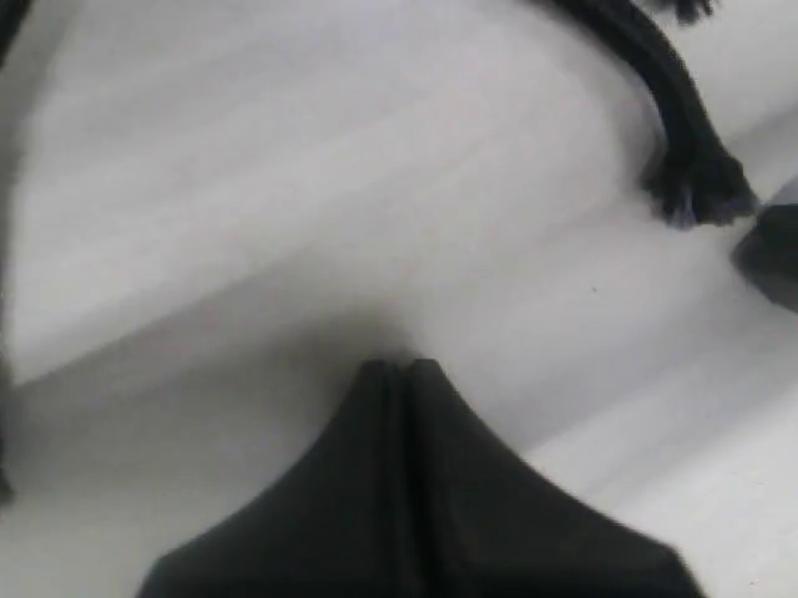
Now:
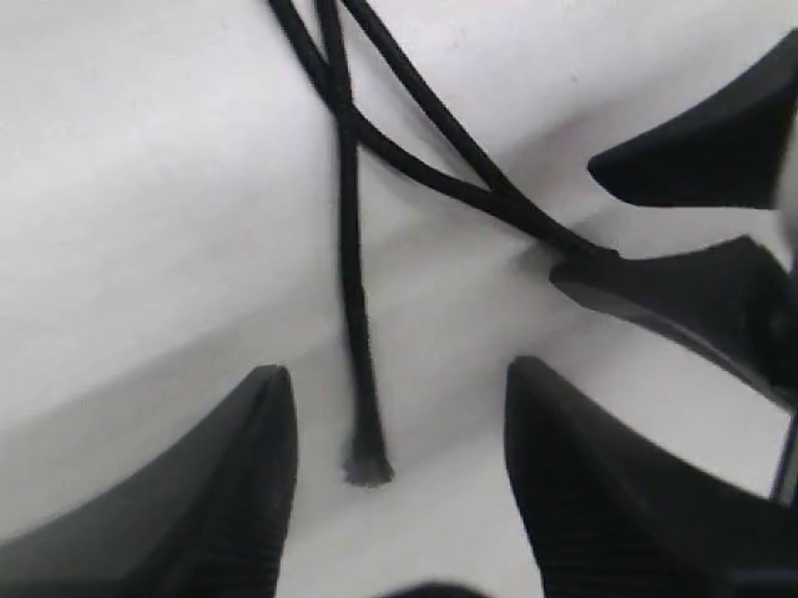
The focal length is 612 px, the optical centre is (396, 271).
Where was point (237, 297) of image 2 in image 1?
[38, 185]
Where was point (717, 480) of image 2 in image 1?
on the gripper
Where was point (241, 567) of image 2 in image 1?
on the gripper
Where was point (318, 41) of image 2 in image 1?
out of view
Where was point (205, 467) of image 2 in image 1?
on the gripper
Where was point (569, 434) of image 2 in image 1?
on the gripper
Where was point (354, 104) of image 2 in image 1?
out of view
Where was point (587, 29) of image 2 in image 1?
out of view
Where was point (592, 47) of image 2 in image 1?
out of view
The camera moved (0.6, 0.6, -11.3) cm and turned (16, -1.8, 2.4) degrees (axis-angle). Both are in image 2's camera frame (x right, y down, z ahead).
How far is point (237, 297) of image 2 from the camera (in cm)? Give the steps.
Match in image 1: (38, 185)
Lens distortion: small
Corrected for the turn = (38, 185) rotated by (-16, 1.8, -2.4) degrees = (63, 372)
Shift in x = 63 - 237 = -174 px
Pixels from centre = 63 - 396 = -333 px
Depth = (focal length * move right - pixels from centre * move ahead) / shift = (612 * 0.6 - (-333) * (-11.3)) / (-174) = (367.2 - 3762.9) / (-174) = -3395.7 / (-174) = 19.5 cm
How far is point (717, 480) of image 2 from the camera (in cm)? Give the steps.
Match in image 1: it moves with the camera, so can't triangulate
Depth by eye: about 7.4 cm
